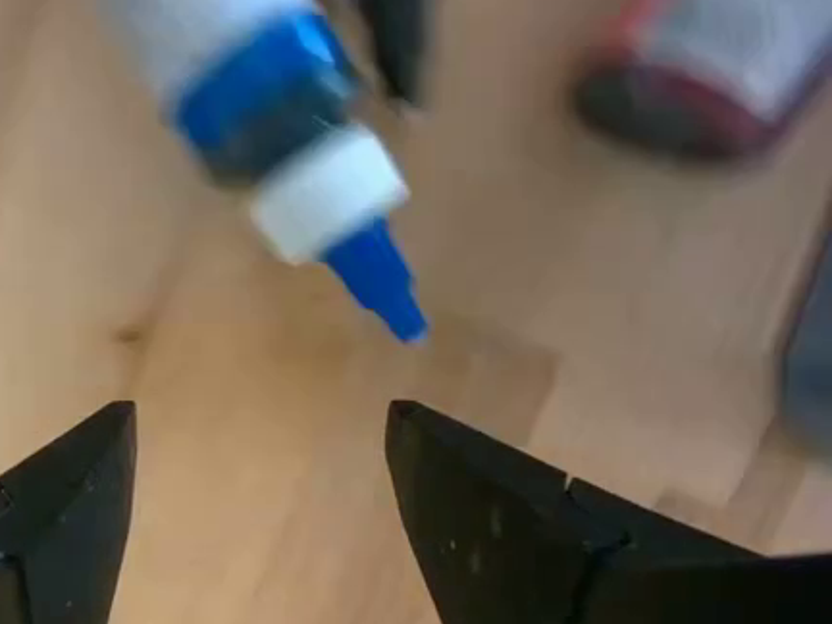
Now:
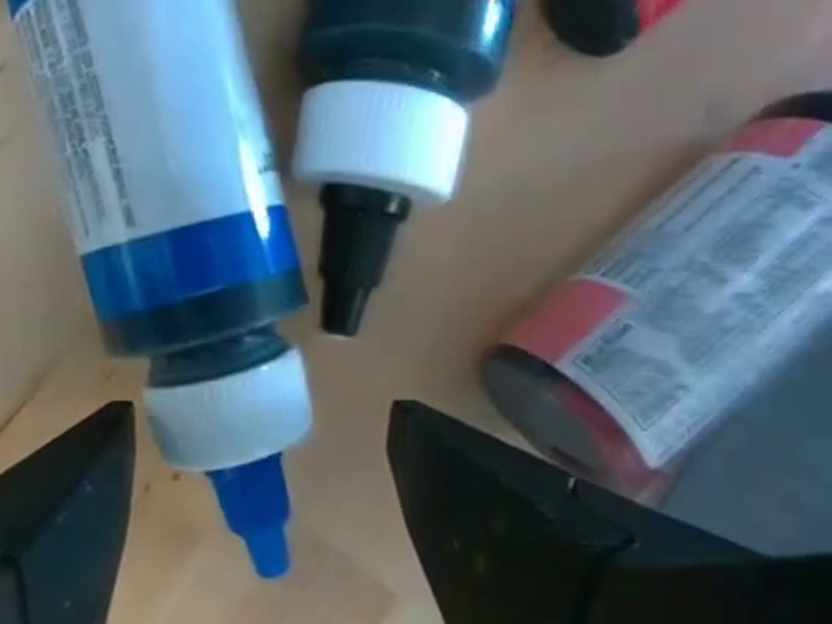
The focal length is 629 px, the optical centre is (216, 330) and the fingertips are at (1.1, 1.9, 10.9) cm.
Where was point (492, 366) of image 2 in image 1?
[586, 92]
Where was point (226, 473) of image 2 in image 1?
[339, 254]
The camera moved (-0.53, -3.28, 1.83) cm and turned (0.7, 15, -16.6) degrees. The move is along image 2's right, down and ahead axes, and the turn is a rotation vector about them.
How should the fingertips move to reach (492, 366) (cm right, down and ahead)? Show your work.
Match in image 1: (586, 92)
Lens distortion: small
Without the rotation = (586, 92) rotated by (-0.7, -15, 16.6) degrees = (434, 207)
Shift in y = 207 - 366 = -159 px
Pixels from centre = 207 - 330 = -123 px
Depth = (focal length * move down - pixels from centre * move ahead) / shift = (629 * (-3.28) - (-123) * 1.83) / (-159) = (-2063.12 - (-225.09)) / (-159) = -1838.03 / (-159) = 11.6 cm
Right of the camera = (x - centre x) * depth / focal length = (492 - 216) * 11.6 / 629 = 5.1 cm
Down from the camera = (y - centre y) * depth / focal length = (366 - 330) * 11.6 / 629 = 0.7 cm
Offset = (right, down, depth) - fingertips = (5.1, 0.7, 11.6) - (1.1, 1.9, 10.9) = (4.0, -1.2, 0.7) cm
Would closing now pinch that exact spot? maybe
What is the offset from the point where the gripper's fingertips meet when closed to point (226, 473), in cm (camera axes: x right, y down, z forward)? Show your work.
Match in image 1: (339, 254)
Lens distortion: small
Without the rotation = (339, 254) rotated by (-0.7, -15, 16.6) degrees = (190, 277)
Shift in y = 277 - 473 = -196 px
Pixels from centre = 277 - 330 = -53 px
Depth = (focal length * move down - pixels from centre * move ahead) / shift = (629 * (-3.28) - (-53) * 1.83) / (-196) = (-2063.12 - (-96.99)) / (-196) = -1966.13 / (-196) = 10.0 cm
Right of the camera = (x - centre x) * depth / focal length = (226 - 216) * 10.0 / 629 = 0.2 cm
Down from the camera = (y - centre y) * depth / focal length = (473 - 330) * 10.0 / 629 = 2.3 cm
Offset = (right, down, depth) - fingertips = (0.2, 2.3, 10.0) - (1.1, 1.9, 10.9) = (-0.9, 0.4, -0.9) cm
Would closing now pinch that exact spot? yes
